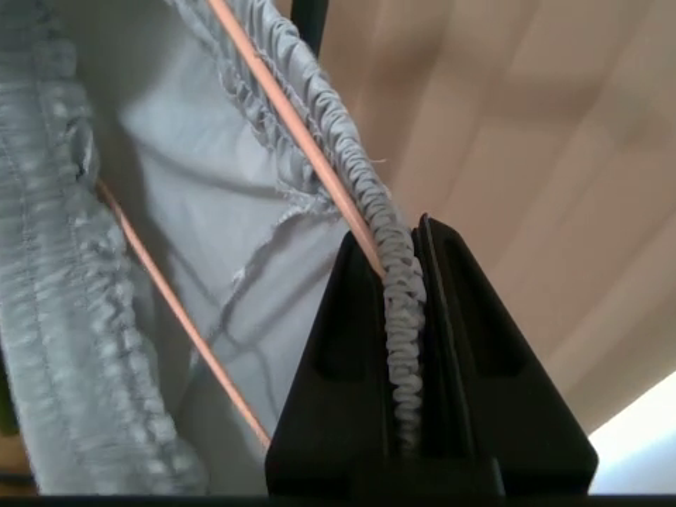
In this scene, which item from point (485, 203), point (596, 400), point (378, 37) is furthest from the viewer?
point (596, 400)

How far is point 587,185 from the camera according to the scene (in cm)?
67.9

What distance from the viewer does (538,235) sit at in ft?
2.491

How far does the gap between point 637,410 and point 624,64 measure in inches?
27.93

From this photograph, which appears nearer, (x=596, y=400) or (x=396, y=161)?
(x=396, y=161)

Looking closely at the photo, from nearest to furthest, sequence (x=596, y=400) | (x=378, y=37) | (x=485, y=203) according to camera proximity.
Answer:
(x=378, y=37) < (x=485, y=203) < (x=596, y=400)

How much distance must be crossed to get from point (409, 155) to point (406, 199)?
0.261 ft

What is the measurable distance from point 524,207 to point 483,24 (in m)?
0.312

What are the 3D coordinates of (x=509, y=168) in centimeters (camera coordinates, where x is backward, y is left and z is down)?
(-64.9, -24.8, -12.3)

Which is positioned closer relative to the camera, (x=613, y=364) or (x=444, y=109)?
(x=444, y=109)

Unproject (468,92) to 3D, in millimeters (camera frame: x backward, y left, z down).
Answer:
(-556, -162, -199)

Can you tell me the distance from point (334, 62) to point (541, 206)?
40.1 cm

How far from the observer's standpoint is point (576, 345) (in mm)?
962

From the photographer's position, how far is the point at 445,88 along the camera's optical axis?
551mm

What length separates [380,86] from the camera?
21.57 inches

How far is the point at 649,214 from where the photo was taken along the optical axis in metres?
0.723

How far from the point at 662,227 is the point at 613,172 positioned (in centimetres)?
16.8

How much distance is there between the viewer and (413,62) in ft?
1.727

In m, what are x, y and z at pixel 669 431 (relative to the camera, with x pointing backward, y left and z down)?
(-0.824, -0.629, 0.338)

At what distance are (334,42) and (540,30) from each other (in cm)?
23.3

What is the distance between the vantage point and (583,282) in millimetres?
845

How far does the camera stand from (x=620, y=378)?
915 mm
